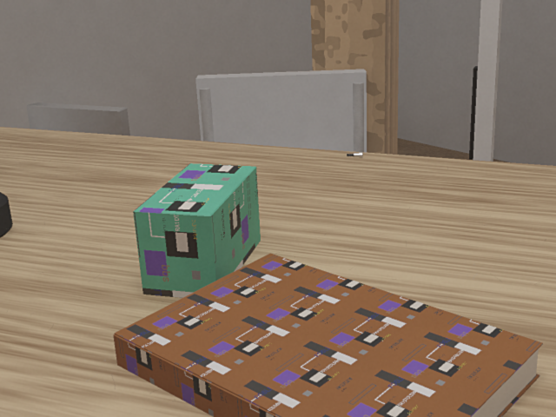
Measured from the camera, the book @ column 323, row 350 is 488 mm away.
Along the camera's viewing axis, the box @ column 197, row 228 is 588 mm out.
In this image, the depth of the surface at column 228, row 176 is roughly 663 mm.
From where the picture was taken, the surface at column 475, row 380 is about 449 mm away.
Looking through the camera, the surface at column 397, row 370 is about 463 mm away.
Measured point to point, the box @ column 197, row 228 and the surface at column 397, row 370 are 200 mm apart.
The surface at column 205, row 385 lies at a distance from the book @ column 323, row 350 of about 78 mm.
